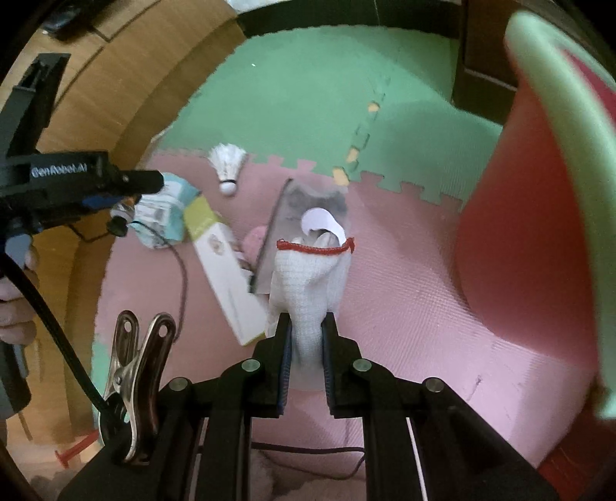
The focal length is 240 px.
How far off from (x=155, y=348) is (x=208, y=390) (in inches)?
0.97

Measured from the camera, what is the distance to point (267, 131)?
389mm

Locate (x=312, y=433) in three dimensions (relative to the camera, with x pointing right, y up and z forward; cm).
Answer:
(0.5, -23.6, 25.8)

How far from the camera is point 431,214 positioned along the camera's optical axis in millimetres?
276

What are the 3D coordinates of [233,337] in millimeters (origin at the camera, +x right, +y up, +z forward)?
(-110, -113, 321)

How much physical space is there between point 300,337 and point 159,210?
0.388 m

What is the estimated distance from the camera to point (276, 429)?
0.273m

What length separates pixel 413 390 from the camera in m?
0.066

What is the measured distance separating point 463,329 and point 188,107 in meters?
0.809

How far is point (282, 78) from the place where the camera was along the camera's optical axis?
0.424 meters

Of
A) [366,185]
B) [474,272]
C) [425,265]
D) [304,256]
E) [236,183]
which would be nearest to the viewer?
[304,256]

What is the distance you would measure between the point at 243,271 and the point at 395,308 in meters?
0.194

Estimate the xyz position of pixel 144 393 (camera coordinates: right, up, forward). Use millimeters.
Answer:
(-54, -44, 54)

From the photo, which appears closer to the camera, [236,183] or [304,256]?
[304,256]

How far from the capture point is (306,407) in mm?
270

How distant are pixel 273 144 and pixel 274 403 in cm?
40.0

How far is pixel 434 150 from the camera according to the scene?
28.9cm

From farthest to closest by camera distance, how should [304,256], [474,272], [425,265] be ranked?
[425,265], [474,272], [304,256]

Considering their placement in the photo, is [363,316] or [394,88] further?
[394,88]

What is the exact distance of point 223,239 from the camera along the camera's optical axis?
30.8cm

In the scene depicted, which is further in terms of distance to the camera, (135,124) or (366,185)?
(135,124)

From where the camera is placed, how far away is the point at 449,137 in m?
0.286

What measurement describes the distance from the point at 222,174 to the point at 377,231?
0.258m
